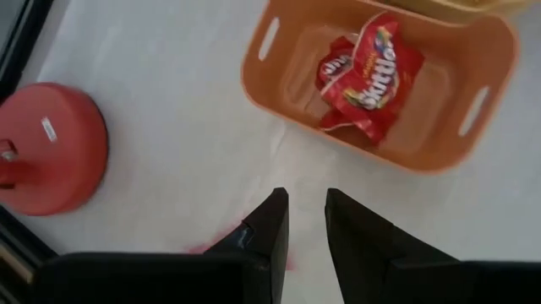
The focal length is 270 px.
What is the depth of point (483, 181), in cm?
20.3
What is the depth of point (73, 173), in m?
0.27
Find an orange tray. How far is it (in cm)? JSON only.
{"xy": [291, 80], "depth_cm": 24.0}
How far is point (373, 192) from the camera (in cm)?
22.3
